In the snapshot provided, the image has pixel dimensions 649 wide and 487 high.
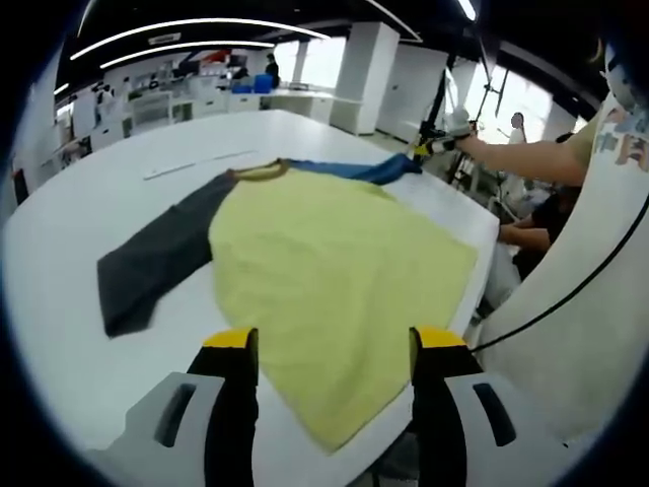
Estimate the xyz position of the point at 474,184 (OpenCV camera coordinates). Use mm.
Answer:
(1352, -551, 1700)

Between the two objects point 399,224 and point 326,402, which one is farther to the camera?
point 399,224

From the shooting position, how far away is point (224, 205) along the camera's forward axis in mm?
301

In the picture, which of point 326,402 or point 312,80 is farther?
point 312,80

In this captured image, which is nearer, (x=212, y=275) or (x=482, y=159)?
(x=212, y=275)

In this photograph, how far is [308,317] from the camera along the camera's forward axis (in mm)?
199

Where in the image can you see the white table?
(61,294)

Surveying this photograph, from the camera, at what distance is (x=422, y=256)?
0.30 meters

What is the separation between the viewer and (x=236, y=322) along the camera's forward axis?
17.9cm

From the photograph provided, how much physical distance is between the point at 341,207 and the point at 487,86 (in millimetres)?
1752

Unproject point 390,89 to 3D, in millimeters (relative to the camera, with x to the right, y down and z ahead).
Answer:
(1302, -3420, 3864)

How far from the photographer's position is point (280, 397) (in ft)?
0.45

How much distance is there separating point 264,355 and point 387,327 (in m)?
0.12

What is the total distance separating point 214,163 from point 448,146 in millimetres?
571

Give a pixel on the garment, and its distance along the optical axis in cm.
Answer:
(335, 274), 24.6 cm

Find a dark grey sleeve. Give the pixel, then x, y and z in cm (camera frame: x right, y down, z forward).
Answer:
[152,269], at (-21.2, 3.3, 18.6)

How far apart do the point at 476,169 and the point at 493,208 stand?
28.23 inches

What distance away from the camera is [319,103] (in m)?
2.65

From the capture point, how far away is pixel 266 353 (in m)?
0.16

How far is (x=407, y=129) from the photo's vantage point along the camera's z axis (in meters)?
4.11
